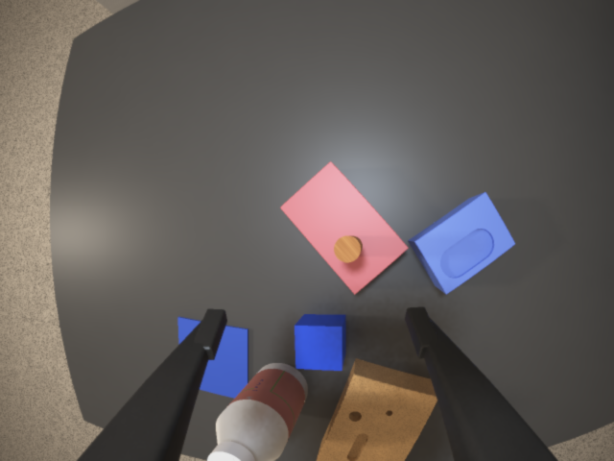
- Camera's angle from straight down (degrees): 11°
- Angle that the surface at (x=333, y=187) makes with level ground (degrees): 0°
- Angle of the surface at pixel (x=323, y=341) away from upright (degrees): 90°
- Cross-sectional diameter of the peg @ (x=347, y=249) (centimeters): 1.6 cm
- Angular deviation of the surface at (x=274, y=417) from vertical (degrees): 1°
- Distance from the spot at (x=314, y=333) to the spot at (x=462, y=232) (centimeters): 14.1 cm
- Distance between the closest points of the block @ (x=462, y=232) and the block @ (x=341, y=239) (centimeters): 0.5 cm
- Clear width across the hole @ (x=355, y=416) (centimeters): 1.1 cm
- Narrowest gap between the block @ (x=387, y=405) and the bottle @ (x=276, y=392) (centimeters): 3.1 cm
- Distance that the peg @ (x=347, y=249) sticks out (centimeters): 5.9 cm
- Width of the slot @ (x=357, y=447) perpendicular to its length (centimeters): 1.1 cm
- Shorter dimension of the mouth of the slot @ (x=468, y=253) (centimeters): 2.4 cm
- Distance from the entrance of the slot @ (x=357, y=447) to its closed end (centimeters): 0.6 cm
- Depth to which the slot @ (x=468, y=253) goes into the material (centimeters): 0.4 cm
